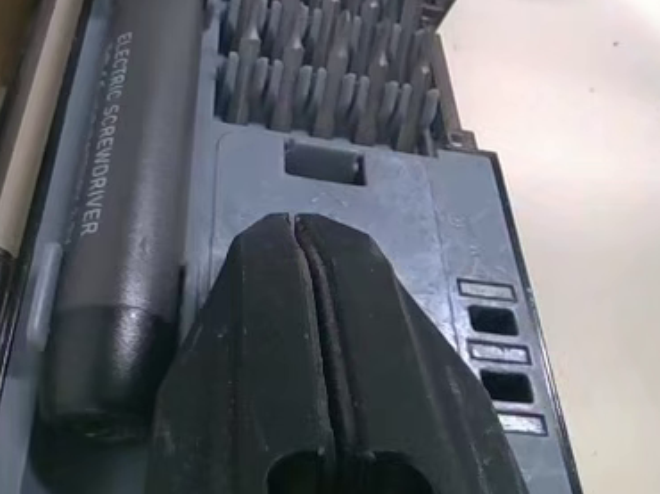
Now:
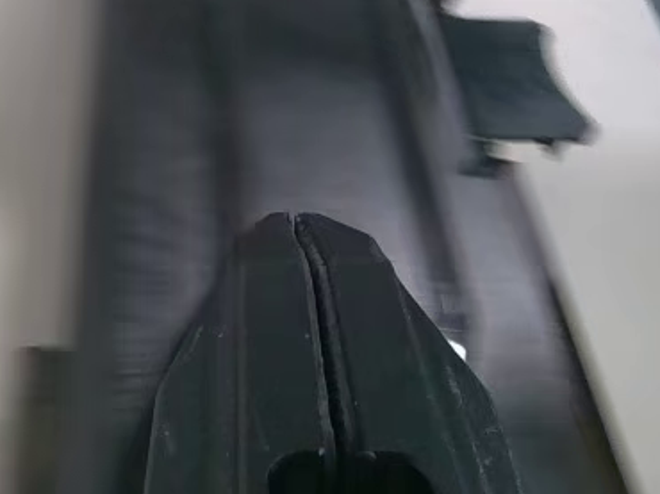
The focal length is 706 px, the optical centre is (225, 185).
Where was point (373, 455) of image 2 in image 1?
on the gripper
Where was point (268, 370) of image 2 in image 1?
on the gripper
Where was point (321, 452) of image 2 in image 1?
on the gripper
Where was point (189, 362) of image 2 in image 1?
on the gripper
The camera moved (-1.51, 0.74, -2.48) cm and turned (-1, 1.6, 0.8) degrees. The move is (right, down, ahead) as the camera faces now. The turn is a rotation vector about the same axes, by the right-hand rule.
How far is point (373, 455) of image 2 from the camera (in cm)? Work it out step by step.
Same point in image 1: it moves with the camera, so can't triangulate
Depth by eye ≈ 5.7 cm
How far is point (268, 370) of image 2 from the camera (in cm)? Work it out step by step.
Same point in image 1: it moves with the camera, so can't triangulate
Depth by eye ≈ 6.3 cm
